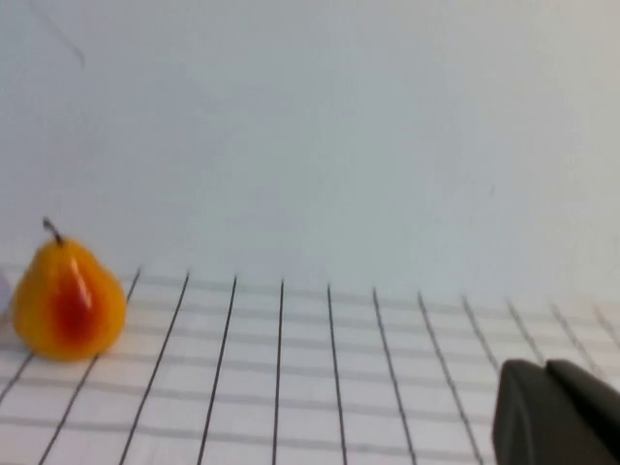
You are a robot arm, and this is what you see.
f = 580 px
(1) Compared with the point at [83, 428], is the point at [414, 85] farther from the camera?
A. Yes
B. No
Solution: A. Yes
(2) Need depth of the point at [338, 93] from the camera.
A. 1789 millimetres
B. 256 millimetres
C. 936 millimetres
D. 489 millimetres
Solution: D. 489 millimetres
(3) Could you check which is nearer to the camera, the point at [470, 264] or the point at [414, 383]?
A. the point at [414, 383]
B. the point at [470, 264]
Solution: A. the point at [414, 383]
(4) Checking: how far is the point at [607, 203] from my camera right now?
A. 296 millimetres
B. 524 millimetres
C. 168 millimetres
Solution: B. 524 millimetres
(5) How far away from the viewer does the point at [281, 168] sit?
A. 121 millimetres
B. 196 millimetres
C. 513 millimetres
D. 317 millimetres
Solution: C. 513 millimetres
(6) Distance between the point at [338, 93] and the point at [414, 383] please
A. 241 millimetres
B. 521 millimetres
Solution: A. 241 millimetres
